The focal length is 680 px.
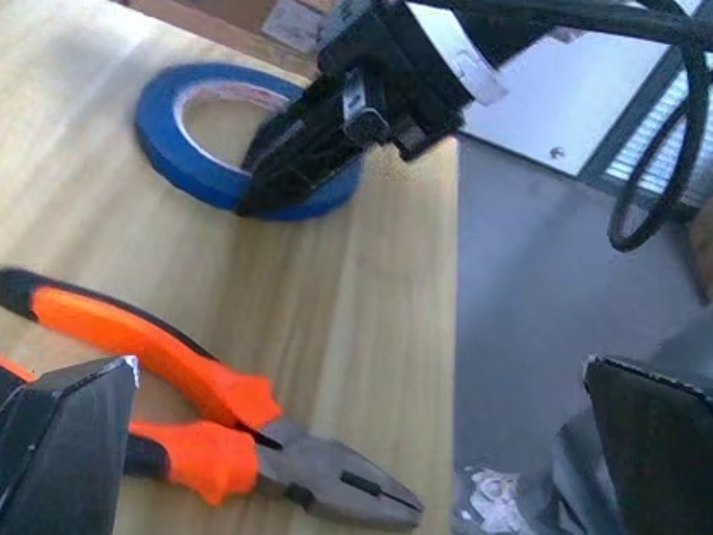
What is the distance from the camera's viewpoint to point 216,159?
1.009ft

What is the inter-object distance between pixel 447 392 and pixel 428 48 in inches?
5.06

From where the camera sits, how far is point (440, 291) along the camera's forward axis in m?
0.312

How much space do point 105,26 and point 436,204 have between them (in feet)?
0.680

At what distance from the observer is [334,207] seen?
32.5cm

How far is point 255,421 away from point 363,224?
140 millimetres

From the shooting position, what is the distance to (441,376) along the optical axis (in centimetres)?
27.3

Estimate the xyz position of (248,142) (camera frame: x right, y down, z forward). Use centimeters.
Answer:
(-5.5, -6.3, 34.3)

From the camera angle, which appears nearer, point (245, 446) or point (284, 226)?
point (245, 446)

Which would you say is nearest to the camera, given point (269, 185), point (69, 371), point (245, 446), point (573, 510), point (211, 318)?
point (69, 371)

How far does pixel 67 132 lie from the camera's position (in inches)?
11.72

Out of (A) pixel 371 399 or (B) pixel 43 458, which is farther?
(A) pixel 371 399

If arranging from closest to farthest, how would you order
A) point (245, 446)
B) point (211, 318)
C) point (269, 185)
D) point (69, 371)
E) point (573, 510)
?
1. point (69, 371)
2. point (245, 446)
3. point (211, 318)
4. point (269, 185)
5. point (573, 510)

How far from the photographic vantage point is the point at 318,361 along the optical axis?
0.256m

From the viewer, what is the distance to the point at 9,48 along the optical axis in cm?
32.6

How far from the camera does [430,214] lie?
35.3cm

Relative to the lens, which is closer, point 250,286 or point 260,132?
point 250,286

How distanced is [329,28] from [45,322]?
0.492 ft

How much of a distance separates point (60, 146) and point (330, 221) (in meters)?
0.125

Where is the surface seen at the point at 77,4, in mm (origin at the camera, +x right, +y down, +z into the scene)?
(-158, -149, 380)

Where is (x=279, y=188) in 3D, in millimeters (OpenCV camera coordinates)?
(-33, -33, 287)

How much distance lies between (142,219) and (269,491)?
0.428 ft

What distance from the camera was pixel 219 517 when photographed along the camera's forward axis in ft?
0.651
